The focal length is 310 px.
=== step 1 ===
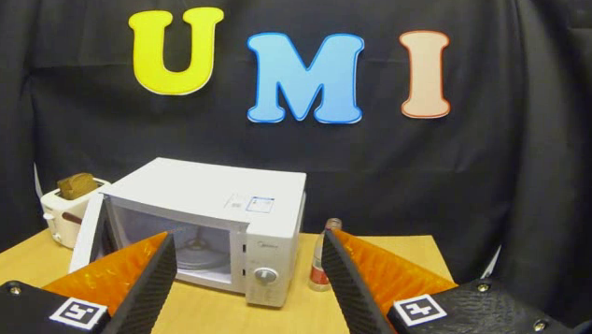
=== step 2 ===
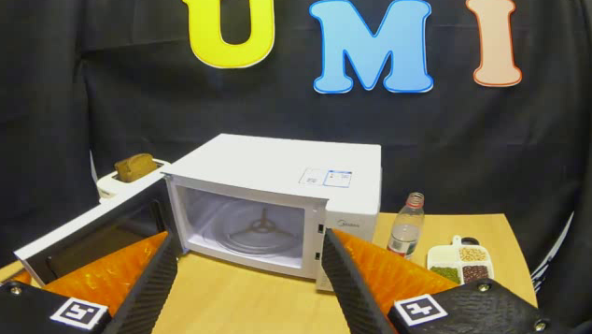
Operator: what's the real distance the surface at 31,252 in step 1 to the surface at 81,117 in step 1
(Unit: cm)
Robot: 58.1 cm
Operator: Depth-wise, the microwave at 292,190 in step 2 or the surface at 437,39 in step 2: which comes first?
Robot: the microwave at 292,190 in step 2
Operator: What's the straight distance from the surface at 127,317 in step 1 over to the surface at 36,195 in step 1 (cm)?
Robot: 123.4 cm
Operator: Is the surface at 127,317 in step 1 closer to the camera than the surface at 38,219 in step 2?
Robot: yes
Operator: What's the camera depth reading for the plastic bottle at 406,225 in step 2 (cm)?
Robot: 53.3 cm
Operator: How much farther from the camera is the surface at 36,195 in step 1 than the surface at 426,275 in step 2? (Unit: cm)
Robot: 74.6 cm
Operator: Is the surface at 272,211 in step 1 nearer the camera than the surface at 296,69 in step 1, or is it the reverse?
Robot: the surface at 272,211 in step 1
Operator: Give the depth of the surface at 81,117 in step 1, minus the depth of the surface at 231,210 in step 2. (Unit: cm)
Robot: 23.6 cm
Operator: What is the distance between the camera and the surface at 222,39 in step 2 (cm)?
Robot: 81.7 cm
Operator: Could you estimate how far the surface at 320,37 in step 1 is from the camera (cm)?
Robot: 80.4 cm
